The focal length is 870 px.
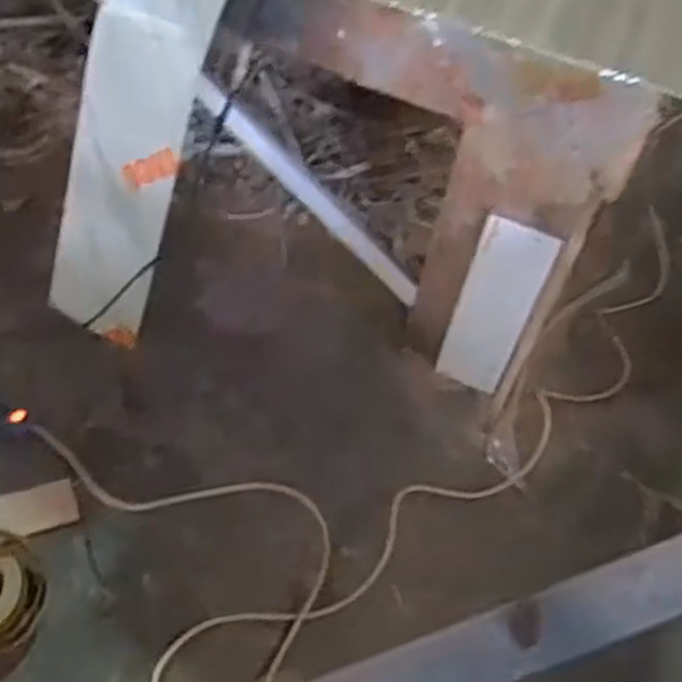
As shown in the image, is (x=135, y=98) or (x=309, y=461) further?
(x=309, y=461)

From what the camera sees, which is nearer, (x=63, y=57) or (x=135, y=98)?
(x=135, y=98)

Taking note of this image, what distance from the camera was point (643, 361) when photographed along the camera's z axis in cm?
204.4

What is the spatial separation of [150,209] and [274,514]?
56.2cm

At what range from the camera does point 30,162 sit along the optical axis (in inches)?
72.95

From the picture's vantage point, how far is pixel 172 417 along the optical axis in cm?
169.0

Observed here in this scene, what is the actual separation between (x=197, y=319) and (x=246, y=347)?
0.115 meters

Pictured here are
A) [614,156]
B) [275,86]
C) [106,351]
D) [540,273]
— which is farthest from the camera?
[275,86]

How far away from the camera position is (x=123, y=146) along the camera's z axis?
147.6 centimetres

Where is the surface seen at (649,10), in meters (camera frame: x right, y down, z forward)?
(0.421, -0.450, 1.182)

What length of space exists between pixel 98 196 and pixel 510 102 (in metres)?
0.735

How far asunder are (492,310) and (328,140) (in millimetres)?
743

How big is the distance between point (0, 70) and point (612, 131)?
1.667 m

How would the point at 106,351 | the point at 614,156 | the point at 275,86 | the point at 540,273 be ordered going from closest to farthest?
the point at 614,156 < the point at 540,273 < the point at 106,351 < the point at 275,86

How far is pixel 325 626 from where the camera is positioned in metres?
1.460

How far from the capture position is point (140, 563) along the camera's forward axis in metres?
1.492

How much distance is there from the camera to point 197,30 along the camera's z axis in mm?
1314

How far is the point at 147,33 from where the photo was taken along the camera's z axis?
4.359 feet

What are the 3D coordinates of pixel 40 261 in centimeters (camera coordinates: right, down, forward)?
(-63.0, -16.6, 181.0)

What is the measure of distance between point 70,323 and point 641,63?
114.2 centimetres

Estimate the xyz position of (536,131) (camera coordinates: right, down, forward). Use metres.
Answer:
(0.298, -0.319, 1.323)

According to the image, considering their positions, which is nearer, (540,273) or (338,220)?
(540,273)

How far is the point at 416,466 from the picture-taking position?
5.612 ft
